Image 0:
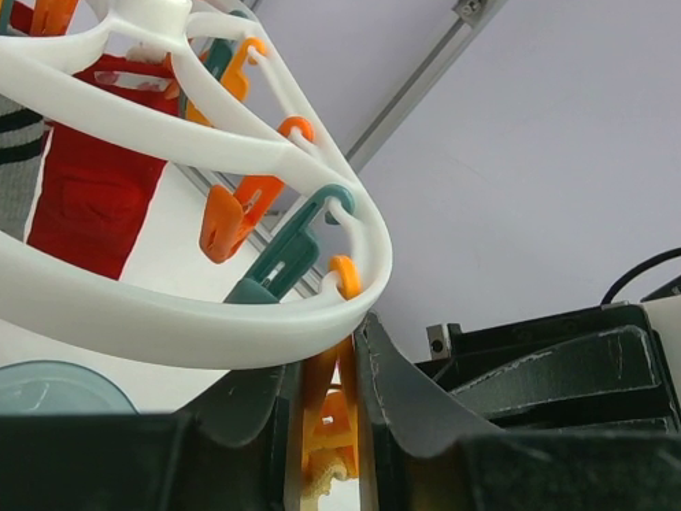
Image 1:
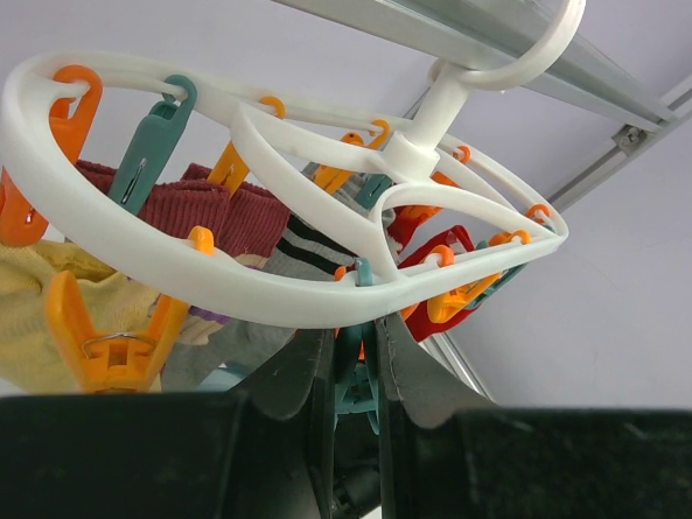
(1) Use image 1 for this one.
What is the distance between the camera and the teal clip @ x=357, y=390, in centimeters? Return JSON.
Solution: {"value_cm": 12.9}
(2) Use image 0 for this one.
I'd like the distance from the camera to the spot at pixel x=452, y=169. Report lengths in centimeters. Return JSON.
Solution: {"value_cm": 74.1}
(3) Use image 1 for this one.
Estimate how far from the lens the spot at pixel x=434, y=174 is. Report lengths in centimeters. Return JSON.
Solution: {"value_cm": 25.5}
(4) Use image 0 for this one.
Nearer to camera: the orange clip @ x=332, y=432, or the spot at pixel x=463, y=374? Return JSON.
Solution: {"value": "orange clip @ x=332, y=432"}
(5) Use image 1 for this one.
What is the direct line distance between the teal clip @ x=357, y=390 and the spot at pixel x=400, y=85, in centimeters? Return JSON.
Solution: {"value_cm": 73.9}
